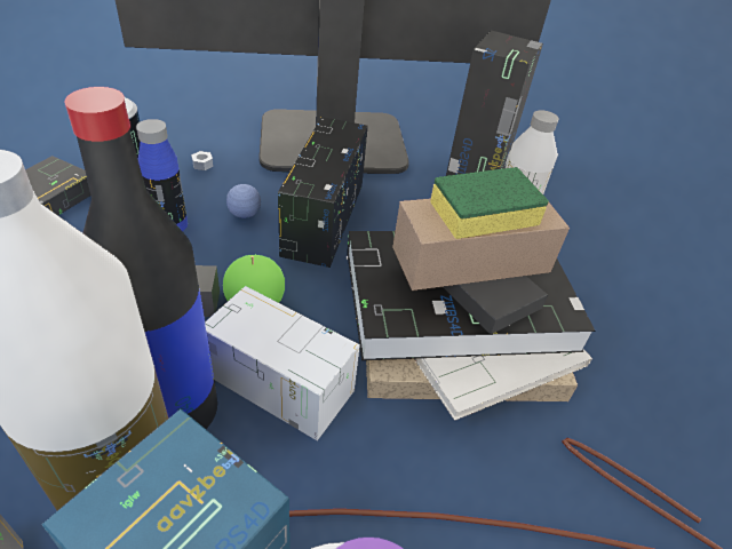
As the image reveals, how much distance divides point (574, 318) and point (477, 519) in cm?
20.8

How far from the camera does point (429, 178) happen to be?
2.705ft

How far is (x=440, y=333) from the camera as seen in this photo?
1.676 feet

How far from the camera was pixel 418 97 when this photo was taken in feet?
3.319

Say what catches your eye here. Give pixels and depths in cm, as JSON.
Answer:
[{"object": "nut", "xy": [203, 160], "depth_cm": 78.4}, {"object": "box", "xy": [321, 192], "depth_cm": 61.3}, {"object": "bottle", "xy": [145, 252], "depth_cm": 35.6}]

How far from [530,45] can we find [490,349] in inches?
15.60

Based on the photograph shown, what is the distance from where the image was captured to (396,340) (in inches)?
20.01

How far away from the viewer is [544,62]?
46.53 inches

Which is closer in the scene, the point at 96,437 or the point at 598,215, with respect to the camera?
the point at 96,437

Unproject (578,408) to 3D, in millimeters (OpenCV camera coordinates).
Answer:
(208, 132, 553)

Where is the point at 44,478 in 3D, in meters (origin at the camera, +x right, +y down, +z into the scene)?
(-0.195, 0.124, 0.341)

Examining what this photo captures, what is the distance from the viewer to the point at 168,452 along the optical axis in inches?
10.62

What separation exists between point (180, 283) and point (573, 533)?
36.6 centimetres

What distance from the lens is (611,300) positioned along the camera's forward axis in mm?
670

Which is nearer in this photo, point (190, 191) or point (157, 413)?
point (157, 413)

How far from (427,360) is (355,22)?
45.4 cm

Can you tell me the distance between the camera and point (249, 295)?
52.7 cm

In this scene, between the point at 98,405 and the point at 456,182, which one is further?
the point at 456,182
